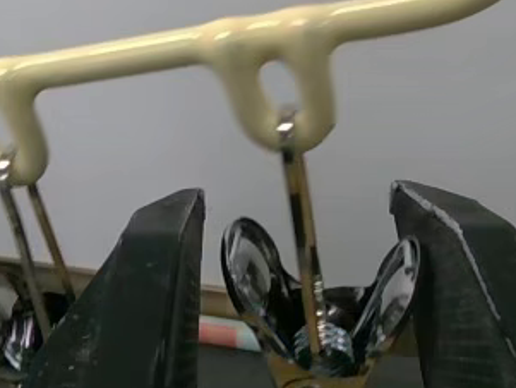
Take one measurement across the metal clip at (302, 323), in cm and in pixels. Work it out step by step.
Real size ~ 2.3 cm
Opposite edges: (232, 298), (382, 352)
Size in the image = sqrt((382 - 232)**2 + (352 - 298)**2) = 159 px
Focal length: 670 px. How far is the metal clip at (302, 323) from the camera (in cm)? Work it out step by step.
Depth = focal length * real size / size in the image = 670 * 2.3 / 159 = 9.7 cm
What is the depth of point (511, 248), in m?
0.08
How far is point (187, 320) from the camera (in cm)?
8.0
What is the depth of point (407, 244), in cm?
9.2
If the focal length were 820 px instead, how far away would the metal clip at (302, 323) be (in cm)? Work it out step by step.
Depth = focal length * real size / size in the image = 820 * 2.3 / 159 = 11.9 cm
